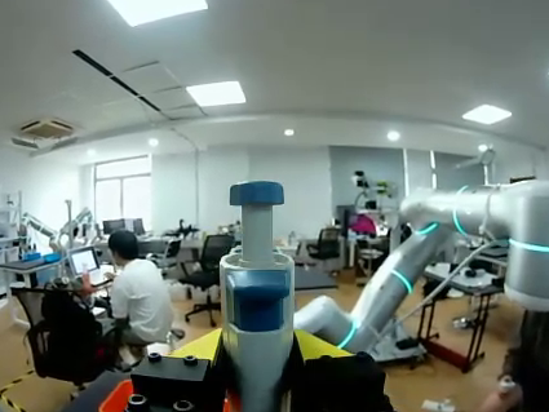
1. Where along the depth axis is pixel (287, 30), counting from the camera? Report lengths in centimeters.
Pixel (287, 30) sits about 184.5 cm away.
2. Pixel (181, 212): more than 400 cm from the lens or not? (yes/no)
Yes
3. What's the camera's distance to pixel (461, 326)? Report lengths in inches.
Its depth is about 90.7 in.
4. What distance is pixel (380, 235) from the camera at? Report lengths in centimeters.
I'd estimate 483.4 cm.
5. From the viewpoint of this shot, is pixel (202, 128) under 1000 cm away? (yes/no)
Yes
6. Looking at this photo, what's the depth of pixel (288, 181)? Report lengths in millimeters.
The depth is 5303 mm.
